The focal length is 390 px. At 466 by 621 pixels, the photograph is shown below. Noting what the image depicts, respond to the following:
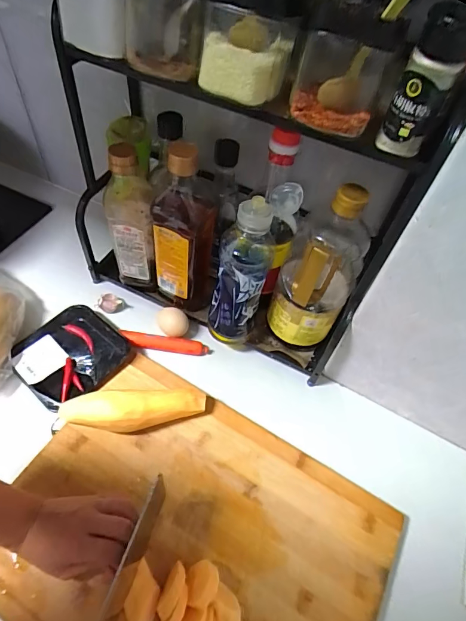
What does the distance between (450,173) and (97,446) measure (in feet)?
1.55

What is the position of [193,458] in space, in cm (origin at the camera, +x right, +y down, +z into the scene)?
(-5.0, 18.5, 48.4)

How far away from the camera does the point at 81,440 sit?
48.7cm

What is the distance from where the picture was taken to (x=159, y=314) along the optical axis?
0.59m

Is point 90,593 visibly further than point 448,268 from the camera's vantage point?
Yes

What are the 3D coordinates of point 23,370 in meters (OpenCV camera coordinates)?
(-0.288, 0.082, 0.532)

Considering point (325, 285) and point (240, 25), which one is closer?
point (240, 25)

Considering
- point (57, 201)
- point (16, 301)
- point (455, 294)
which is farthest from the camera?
point (57, 201)

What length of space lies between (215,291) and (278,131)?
0.22 m

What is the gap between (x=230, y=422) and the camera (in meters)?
0.52

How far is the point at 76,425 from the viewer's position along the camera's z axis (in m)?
0.49

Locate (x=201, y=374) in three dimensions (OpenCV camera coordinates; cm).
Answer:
(-4.9, 10.0, 61.0)

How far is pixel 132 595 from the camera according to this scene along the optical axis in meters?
0.38

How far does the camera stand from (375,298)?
1.400 feet

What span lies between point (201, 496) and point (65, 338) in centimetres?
30.8

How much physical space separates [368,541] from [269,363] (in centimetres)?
25.8

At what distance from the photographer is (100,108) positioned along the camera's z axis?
62.5 cm

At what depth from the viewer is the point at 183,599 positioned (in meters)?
0.38

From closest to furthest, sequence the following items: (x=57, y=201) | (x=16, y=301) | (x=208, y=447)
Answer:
(x=208, y=447)
(x=16, y=301)
(x=57, y=201)

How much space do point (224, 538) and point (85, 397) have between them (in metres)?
0.23

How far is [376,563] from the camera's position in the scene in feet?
1.44

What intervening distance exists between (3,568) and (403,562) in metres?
0.46

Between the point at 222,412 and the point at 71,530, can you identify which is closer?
the point at 71,530
